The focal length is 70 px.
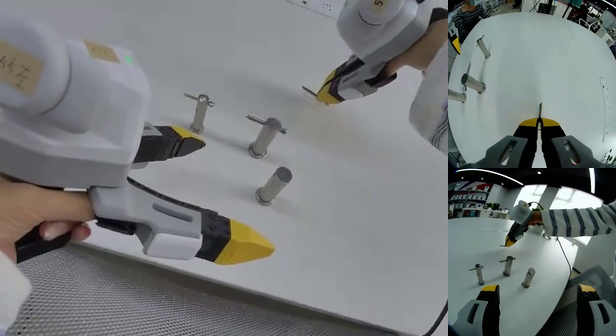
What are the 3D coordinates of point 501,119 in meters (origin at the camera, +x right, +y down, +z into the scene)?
(-0.065, 0.075, 0.135)

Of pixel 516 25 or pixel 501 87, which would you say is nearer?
pixel 501 87

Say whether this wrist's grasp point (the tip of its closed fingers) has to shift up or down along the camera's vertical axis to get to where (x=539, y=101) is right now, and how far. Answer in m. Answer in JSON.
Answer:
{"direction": "up", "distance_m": 0.028}

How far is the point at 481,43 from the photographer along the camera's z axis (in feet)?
0.384

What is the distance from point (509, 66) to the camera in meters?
0.171

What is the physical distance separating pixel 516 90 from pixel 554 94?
0.283ft

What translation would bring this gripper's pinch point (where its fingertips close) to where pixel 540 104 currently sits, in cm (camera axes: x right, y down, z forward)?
(0.8, -2.1, 2.9)

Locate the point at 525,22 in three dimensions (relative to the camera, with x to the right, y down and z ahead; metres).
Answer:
(-0.031, -0.269, 0.242)

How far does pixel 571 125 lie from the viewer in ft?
0.481

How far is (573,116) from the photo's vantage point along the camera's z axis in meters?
0.154

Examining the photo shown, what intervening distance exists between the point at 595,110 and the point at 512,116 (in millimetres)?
249

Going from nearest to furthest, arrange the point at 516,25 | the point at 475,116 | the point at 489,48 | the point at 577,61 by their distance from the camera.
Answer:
the point at 475,116
the point at 489,48
the point at 577,61
the point at 516,25

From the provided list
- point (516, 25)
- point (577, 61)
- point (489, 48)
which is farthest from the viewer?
point (516, 25)

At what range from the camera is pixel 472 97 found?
137 mm

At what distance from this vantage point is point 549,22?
26.5 cm

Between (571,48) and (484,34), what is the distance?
0.341 metres

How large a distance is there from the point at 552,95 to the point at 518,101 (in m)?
0.076

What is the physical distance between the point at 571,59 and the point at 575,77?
2.48 inches

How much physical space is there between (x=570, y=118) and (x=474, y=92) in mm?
247

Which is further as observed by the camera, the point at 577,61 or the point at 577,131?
the point at 577,61

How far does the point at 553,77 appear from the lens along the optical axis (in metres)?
0.177

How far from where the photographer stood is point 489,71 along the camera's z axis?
162 millimetres

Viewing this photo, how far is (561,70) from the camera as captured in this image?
186mm

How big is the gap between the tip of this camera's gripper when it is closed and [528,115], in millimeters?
28

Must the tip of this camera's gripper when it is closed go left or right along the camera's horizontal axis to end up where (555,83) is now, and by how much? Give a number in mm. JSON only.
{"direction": "right", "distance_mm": 47}

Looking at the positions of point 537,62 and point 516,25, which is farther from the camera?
point 516,25

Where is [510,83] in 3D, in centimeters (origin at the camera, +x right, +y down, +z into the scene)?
(-4.7, -0.2, 16.0)
